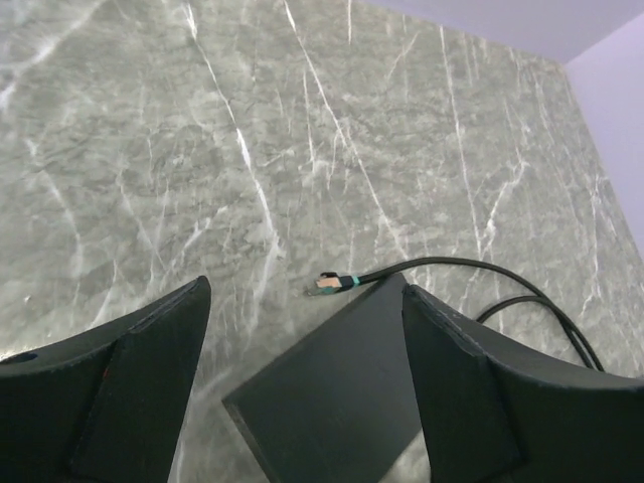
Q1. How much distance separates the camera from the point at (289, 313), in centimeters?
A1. 27.6 cm

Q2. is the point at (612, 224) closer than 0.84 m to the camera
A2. Yes

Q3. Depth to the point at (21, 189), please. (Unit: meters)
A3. 0.214 m

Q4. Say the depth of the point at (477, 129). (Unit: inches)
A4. 18.7 in

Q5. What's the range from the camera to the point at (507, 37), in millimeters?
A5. 574 mm

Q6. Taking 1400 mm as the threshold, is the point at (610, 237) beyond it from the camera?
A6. No

